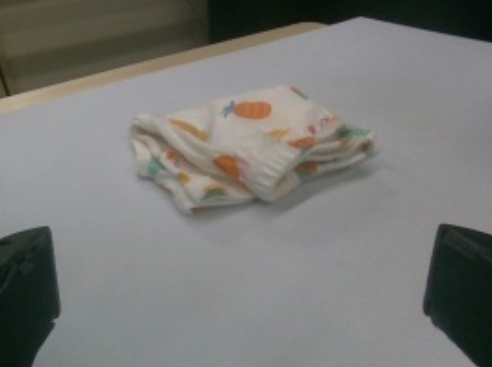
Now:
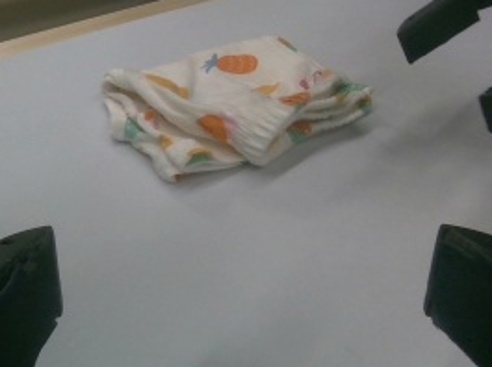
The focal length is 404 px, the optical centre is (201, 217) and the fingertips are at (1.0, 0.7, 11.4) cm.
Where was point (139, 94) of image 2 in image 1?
[162, 136]
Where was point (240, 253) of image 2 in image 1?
[247, 278]
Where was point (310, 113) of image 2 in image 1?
[316, 156]
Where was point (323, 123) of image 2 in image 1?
[328, 164]
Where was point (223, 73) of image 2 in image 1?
[239, 118]
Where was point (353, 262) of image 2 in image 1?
[352, 288]
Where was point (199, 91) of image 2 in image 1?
[217, 134]
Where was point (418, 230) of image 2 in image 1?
[416, 261]
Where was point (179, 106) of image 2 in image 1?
[197, 147]
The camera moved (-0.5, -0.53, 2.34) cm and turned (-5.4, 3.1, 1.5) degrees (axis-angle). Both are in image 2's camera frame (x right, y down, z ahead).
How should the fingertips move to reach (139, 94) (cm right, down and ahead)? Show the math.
Match in image 1: (162, 136)
Lens distortion: small
Without the rotation = (162, 136) rotated by (5.4, -3.1, -1.5) degrees = (136, 96)
Shift in x = 136 − 139 = -3 px, too small to triangulate
Depth by eye ≈ 25.0 cm
Right of the camera = (x − centre x) × depth ÷ focal length = (139 − 201) × 25.0 ÷ 404 = -3.8 cm
Down from the camera = (y − centre y) × depth ÷ focal length = (94 − 217) × 25.0 ÷ 404 = -7.6 cm
From the fingertips = (right, down, depth) − fingertips = (-3.8, -7.6, 25.0) − (1.0, 0.7, 11.4) = (-4.8, -8.3, 13.6) cm
If I closed now, would that point be between the fingertips? no
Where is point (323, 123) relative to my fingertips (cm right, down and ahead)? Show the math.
Match in image 1: (328, 164)
Lens distortion: small
Without the rotation = (328, 164) rotated by (5.4, -3.1, -1.5) degrees = (304, 123)
Shift in x = 304 − 323 = -19 px
Pixels from centre = 304 − 201 = 103 px
Depth = (focal length × move right − pixels from centre × move ahead) ÷ shift = (404 × (-0.5) − 103 × 2.34) ÷ (-19) = (-202 − 241.02) ÷ (-19) = -443.02 ÷ (-19) = 23.3 cm
Right of the camera = (x − centre x) × depth ÷ focal length = (323 − 201) × 23.3 ÷ 404 = 7.0 cm
Down from the camera = (y − centre y) × depth ÷ focal length = (123 − 217) × 23.3 ÷ 404 = -5.4 cm
From the fingertips = (right, down, depth) − fingertips = (7.0, -5.4, 23.3) − (1.0, 0.7, 11.4) = (6.0, -6.1, 11.9) cm
If I closed now, would that point be between the fingertips? no
